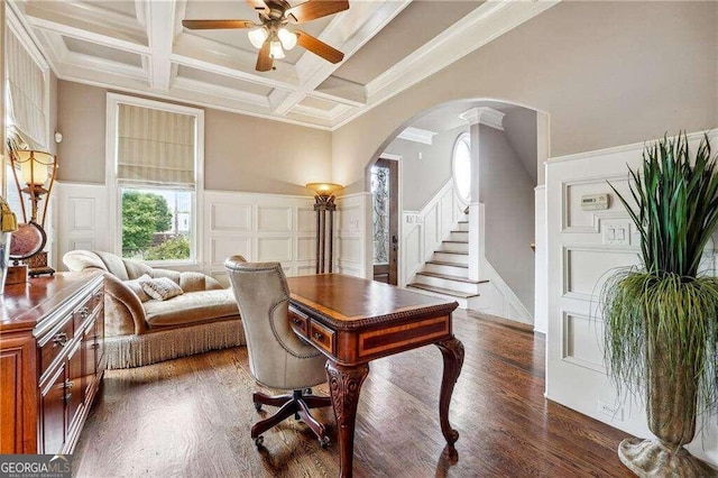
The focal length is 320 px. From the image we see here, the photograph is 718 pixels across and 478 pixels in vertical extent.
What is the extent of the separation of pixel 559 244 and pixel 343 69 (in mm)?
2973

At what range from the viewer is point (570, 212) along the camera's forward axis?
7.16 feet

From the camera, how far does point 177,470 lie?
1588 millimetres

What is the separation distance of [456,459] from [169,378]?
227 centimetres

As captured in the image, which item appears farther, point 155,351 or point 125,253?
point 125,253

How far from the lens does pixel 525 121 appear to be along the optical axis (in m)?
5.10

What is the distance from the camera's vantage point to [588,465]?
5.36 ft

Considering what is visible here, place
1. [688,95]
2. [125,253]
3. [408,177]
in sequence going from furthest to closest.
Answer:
[408,177] > [125,253] > [688,95]

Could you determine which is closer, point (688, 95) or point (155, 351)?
point (688, 95)

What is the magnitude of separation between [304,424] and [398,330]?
1.05 m

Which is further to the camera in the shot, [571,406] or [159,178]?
[159,178]

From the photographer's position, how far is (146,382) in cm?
254

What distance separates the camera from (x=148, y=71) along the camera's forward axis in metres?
3.55

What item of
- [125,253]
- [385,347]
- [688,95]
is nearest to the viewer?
[385,347]

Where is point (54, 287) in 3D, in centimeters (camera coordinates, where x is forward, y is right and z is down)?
(163, -157, 25)

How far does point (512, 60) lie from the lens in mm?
2588

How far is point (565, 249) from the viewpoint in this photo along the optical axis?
7.21 feet

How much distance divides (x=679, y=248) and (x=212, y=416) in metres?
2.77

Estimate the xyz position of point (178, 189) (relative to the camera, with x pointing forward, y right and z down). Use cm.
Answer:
(421, -240, -67)

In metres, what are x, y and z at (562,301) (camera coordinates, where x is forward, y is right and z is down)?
(2.21, 1.42, 0.44)

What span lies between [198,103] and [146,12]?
1671mm

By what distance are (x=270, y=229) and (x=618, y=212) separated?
4149 mm

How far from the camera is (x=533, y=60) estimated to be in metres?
2.43
